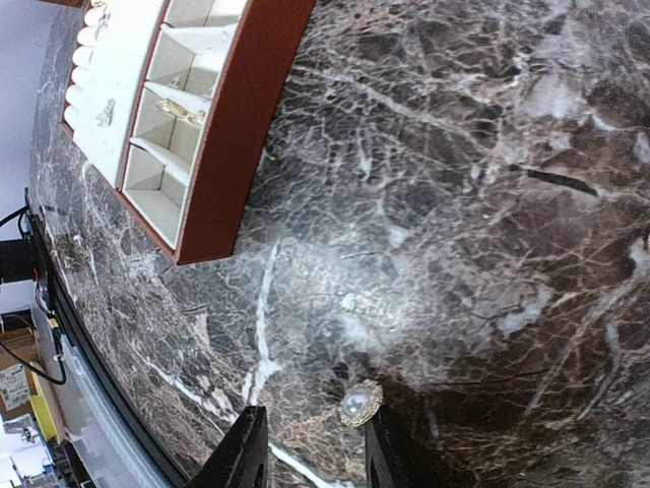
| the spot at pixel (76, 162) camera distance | 249 mm |
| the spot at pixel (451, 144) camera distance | 77 mm |
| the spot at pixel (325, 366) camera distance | 106 mm |
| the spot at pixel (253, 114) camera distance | 102 mm |
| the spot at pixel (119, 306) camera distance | 208 mm |
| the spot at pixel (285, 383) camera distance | 118 mm |
